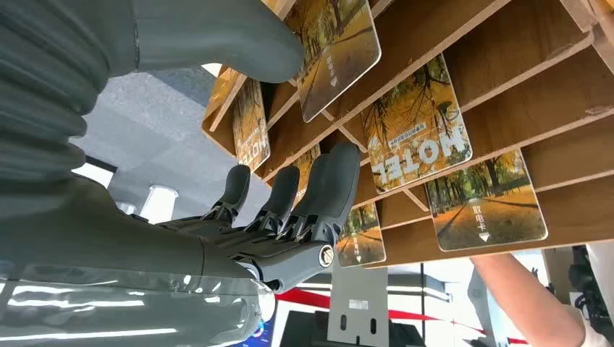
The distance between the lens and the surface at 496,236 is 155 mm.
